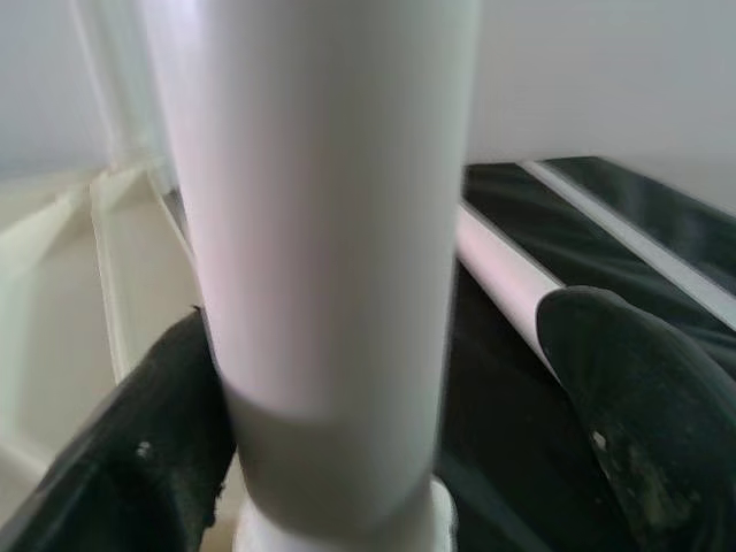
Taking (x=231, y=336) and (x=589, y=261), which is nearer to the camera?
(x=231, y=336)

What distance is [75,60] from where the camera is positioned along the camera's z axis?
42.7 centimetres

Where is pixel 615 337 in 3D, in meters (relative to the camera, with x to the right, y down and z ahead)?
(0.040, 0.011, 0.074)

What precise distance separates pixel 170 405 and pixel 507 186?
51.1 cm

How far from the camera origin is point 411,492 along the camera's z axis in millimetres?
74

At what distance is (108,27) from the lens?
1.366 feet

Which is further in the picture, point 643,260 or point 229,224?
point 643,260

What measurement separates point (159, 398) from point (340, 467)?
2.7cm

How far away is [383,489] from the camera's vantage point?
0.07 metres

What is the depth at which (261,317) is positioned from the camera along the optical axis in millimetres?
60

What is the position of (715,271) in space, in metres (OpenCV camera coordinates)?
(0.249, 0.003, 0.330)

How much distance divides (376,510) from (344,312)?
0.04 m

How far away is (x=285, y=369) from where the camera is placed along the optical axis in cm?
6.2

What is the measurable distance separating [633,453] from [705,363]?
0.02m

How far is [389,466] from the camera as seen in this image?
0.07 m

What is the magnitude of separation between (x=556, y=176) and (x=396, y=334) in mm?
531

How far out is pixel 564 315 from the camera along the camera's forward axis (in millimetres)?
87

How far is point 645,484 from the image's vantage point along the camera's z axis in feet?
0.21

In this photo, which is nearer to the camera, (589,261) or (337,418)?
(337,418)

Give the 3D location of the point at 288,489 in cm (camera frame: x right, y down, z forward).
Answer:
(-1.2, 3.3, 6.9)
